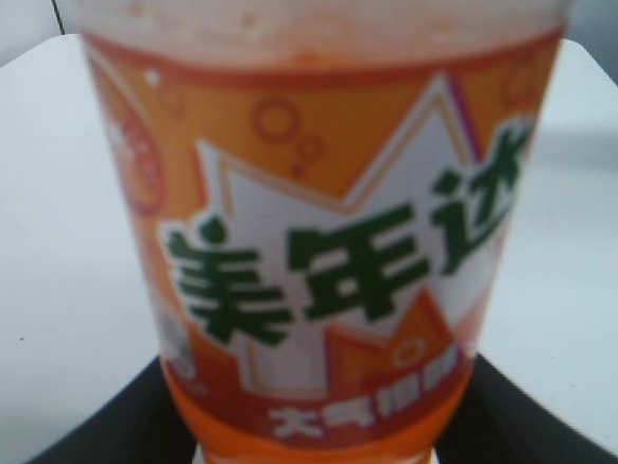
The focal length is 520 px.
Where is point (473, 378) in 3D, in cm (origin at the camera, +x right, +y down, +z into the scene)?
(3.0, 2.7, 9.8)

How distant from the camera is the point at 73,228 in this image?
31.0 centimetres

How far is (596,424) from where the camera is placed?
199 millimetres

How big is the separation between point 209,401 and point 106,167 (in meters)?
0.326

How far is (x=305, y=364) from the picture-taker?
2.60 inches

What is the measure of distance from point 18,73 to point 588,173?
20.46 inches

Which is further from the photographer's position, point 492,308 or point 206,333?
point 492,308

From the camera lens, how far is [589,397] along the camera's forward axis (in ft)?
0.683

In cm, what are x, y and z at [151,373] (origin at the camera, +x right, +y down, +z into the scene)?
(-2.9, 2.6, 9.9)

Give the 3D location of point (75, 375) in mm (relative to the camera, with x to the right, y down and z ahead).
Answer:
(-99, 61, 225)

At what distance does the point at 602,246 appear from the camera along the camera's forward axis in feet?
0.928

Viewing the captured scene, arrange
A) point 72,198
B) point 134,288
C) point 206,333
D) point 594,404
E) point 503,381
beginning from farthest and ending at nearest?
point 72,198, point 134,288, point 594,404, point 503,381, point 206,333

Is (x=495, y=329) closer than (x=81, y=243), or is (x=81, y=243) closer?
(x=495, y=329)

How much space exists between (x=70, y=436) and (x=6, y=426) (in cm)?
15.7

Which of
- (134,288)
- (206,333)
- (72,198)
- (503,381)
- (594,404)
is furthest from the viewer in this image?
(72,198)

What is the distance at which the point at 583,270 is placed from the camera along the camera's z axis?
0.268 metres

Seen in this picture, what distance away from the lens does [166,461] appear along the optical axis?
9.2 cm

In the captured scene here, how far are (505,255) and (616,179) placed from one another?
0.377 ft

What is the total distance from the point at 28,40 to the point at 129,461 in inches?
25.95

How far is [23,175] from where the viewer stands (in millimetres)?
361

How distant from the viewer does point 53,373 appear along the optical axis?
0.225m

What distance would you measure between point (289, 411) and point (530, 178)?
31.0 centimetres

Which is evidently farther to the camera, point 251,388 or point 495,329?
point 495,329
